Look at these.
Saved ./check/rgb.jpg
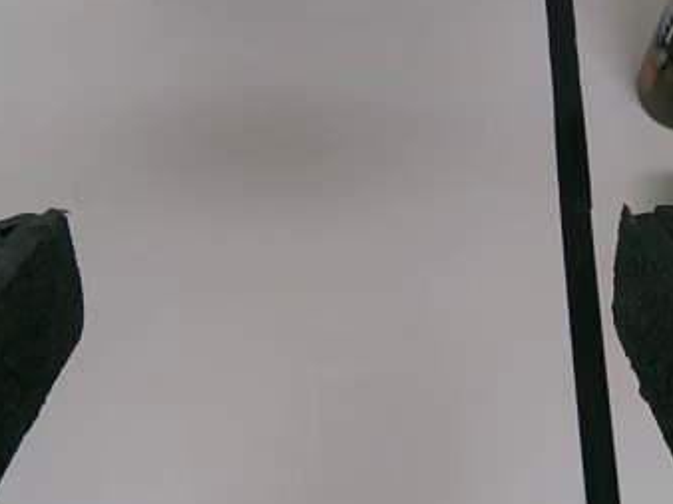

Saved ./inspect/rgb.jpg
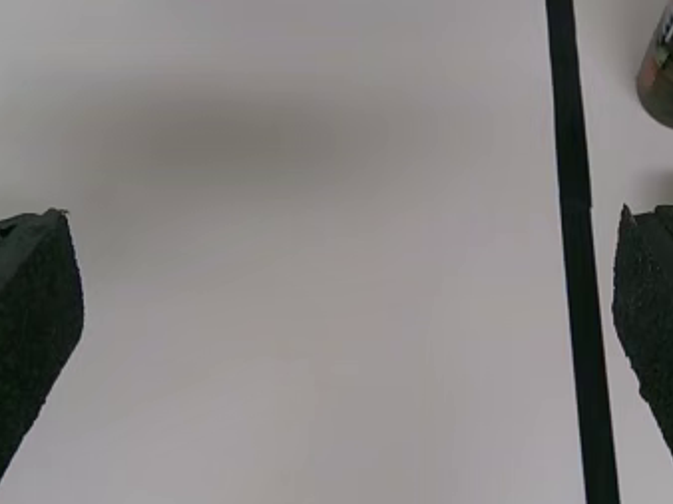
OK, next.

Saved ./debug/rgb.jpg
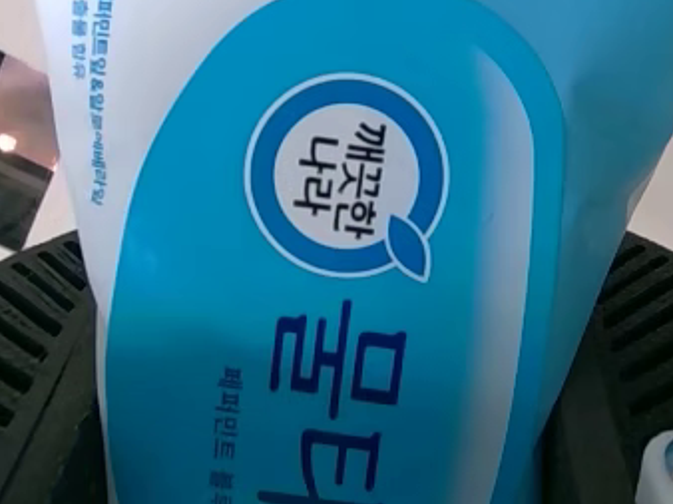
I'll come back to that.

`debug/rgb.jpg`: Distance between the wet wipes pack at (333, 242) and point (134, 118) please Approximately 2.3 centimetres.
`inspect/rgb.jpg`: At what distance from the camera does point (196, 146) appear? The camera is 49.5 centimetres from point (196, 146).
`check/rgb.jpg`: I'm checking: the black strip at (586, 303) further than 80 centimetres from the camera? Nope.
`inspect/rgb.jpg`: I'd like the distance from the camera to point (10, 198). 49.2 centimetres from the camera.
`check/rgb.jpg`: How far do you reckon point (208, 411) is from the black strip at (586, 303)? Straight line: 22.0 centimetres.
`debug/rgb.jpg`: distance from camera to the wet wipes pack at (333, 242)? The camera is 7.5 centimetres from the wet wipes pack at (333, 242).
